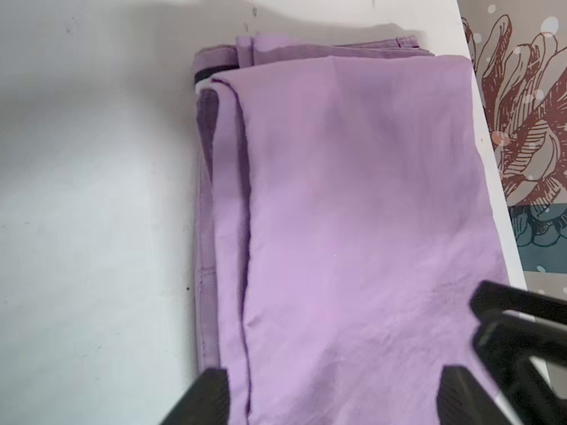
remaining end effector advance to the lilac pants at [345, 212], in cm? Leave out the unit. 11.2
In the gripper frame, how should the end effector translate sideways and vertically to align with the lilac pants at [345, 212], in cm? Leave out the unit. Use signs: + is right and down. 0.5, 2.6
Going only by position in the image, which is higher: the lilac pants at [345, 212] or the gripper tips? the lilac pants at [345, 212]
